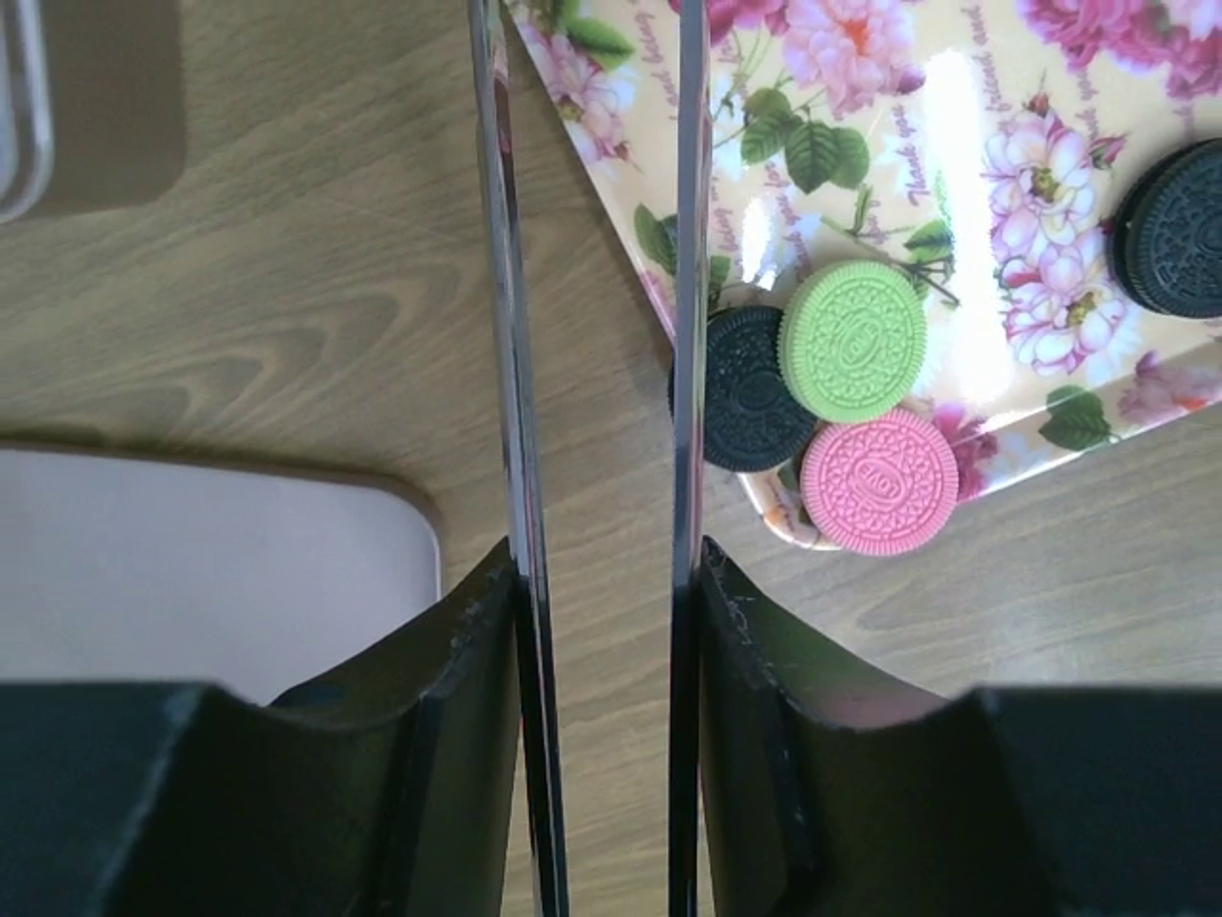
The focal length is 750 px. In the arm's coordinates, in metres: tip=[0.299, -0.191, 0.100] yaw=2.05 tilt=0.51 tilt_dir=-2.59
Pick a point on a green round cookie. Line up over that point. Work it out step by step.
Green round cookie: pixel (854, 341)
Spot straight below the gripper: (623, 414)
Gap right in the image: about 0.063 m
Gap up in the image: about 0.028 m
Image right, in the arm's axes = (cos(yaw), sin(yaw)) = (cos(2.05), sin(2.05)) = (-0.461, 0.887)
Image up, in the arm's axes = (-sin(yaw), cos(yaw)) = (-0.887, -0.461)
Move = gap right * image right + gap up * image up = 0.063 * (-0.461, 0.887) + 0.028 * (-0.887, -0.461) = (-0.054, 0.043) m
New position = tip + move = (0.299, -0.191) + (-0.054, 0.043) = (0.245, -0.148) m
Distance to move = sqrt((-0.054)^2 + 0.043^2) = 0.069 m
Lined up before moving (within 0.02 m)? 0.069 >= 0.02, so no
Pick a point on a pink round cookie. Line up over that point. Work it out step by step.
Pink round cookie: pixel (879, 480)
Spot straight below the gripper: (623, 414)
Gap right in the image: about 0.076 m
Gap up in the image: about -0.014 m
Image right, in the arm's axes = (cos(yaw), sin(yaw)) = (cos(2.05), sin(2.05)) = (-0.461, 0.887)
Image up, in the arm's axes = (-sin(yaw), cos(yaw)) = (-0.887, -0.461)
Move = gap right * image right + gap up * image up = 0.076 * (-0.461, 0.887) + (-0.014) * (-0.887, -0.461) = (-0.023, 0.074) m
New position = tip + move = (0.299, -0.191) + (-0.023, 0.074) = (0.276, -0.117) m
Distance to move = sqrt((-0.023)^2 + 0.074^2) = 0.077 m
Lined up before moving (within 0.02 m)? 0.077 >= 0.02, so no
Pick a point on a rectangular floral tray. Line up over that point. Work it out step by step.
Rectangular floral tray: pixel (955, 115)
Spot straight below the gripper: (623, 414)
Gap right in the image: about 0.088 m
Gap up in the image: about 0.085 m
Image right, in the arm's axes = (cos(yaw), sin(yaw)) = (cos(2.05), sin(2.05)) = (-0.461, 0.887)
Image up, in the arm's axes = (-sin(yaw), cos(yaw)) = (-0.887, -0.461)
Move = gap right * image right + gap up * image up = 0.088 * (-0.461, 0.887) + 0.085 * (-0.887, -0.461) = (-0.116, 0.039) m
New position = tip + move = (0.299, -0.191) + (-0.116, 0.039) = (0.183, -0.152) m
Distance to move = sqrt((-0.116)^2 + 0.039^2) = 0.122 m
Lined up before moving (within 0.02 m)? 0.122 >= 0.02, so no
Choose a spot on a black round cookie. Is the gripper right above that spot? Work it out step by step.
Black round cookie: pixel (749, 388)
Spot straight below the gripper: (623, 414)
Gap right in the image: about 0.036 m
Gap up in the image: about 0.016 m
Image right, in the arm's axes = (cos(yaw), sin(yaw)) = (cos(2.05), sin(2.05)) = (-0.461, 0.887)
Image up, in the arm's axes = (-sin(yaw), cos(yaw)) = (-0.887, -0.461)
Move = gap right * image right + gap up * image up = 0.036 * (-0.461, 0.887) + 0.016 * (-0.887, -0.461) = (-0.031, 0.025) m
New position = tip + move = (0.299, -0.191) + (-0.031, 0.025) = (0.268, -0.166) m
Distance to move = sqrt((-0.031)^2 + 0.025^2) = 0.040 m
Lined up (within 0.02 m)? 0.040 >= 0.02, so no
